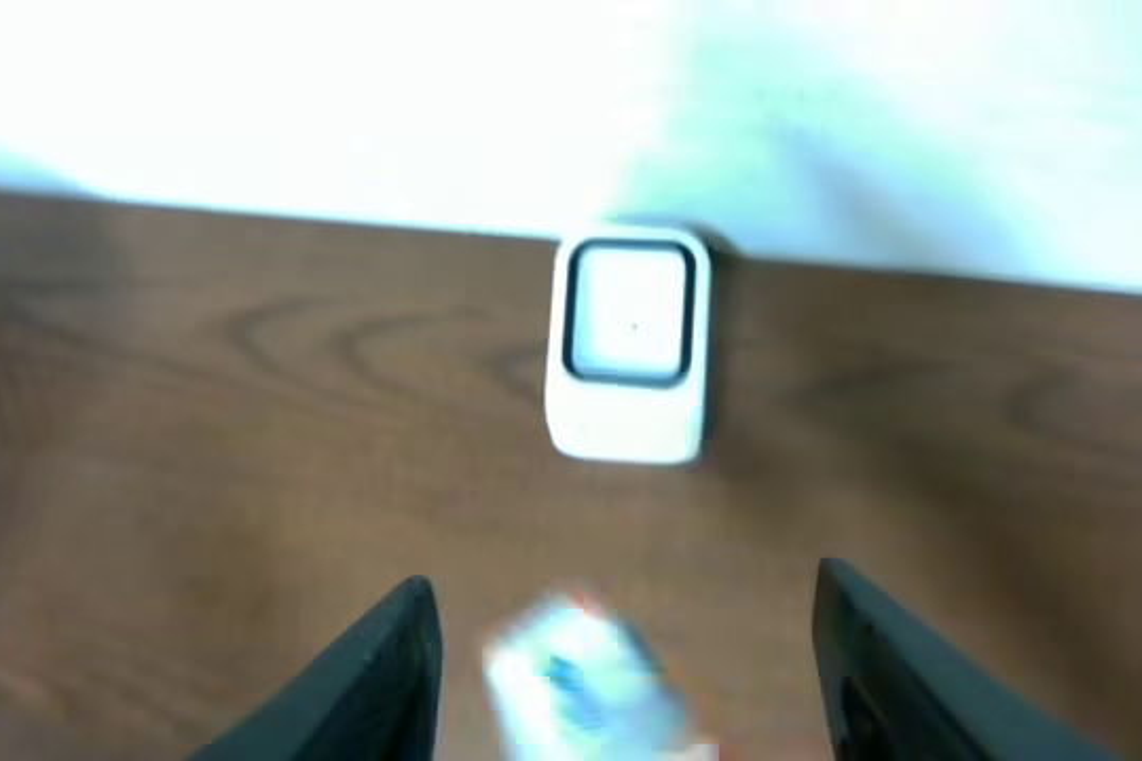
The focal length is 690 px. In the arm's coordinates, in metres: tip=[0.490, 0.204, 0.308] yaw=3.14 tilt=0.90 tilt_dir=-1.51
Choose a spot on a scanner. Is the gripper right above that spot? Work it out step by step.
Scanner: at (629, 345)
Going straight down, the gripper lands at: (660, 703)
Gap right in the picture ~ -0.010 m
Gap up in the picture ~ 0.178 m
Picture right, in the arm's axes = (cos(yaw), sin(yaw)) = (cos(3.14), sin(3.14)) = (-1.000, 0.002)
Picture up, in the arm's axes = (-sin(yaw), cos(yaw)) = (-0.002, -1.000)
Move = gap right * picture right + gap up * picture up = -0.010 * (-1.000, 0.002) + 0.178 * (-0.002, -1.000) = (0.010, -0.178) m
Goal = tip + move = (0.490, 0.204) + (0.010, -0.178) = (0.500, 0.026) m
Distance to move = sqrt(0.010**2 + (-0.178)**2) = 0.178 m
Lined up (within 0.02 m)? 0.178 >= 0.02, so no
